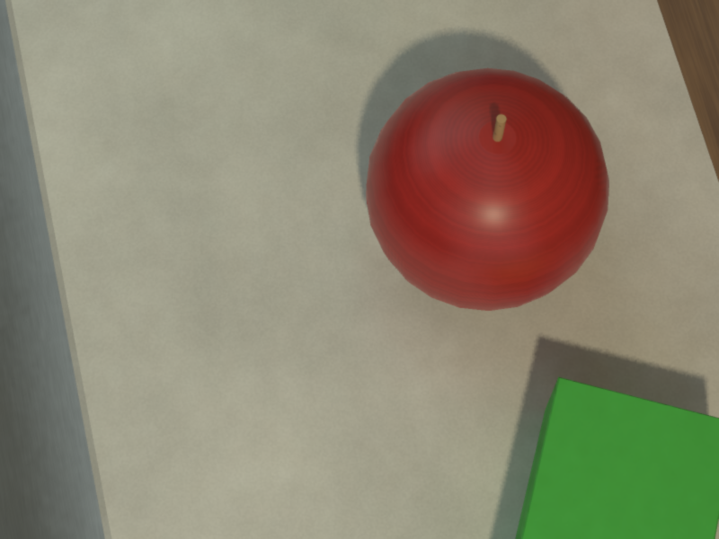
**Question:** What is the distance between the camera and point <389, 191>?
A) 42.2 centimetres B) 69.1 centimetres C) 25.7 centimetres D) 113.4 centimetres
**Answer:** A) 42.2 centimetres

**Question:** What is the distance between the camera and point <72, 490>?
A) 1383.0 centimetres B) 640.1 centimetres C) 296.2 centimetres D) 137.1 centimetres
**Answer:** D) 137.1 centimetres

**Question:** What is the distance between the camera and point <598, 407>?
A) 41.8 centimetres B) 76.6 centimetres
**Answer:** A) 41.8 centimetres

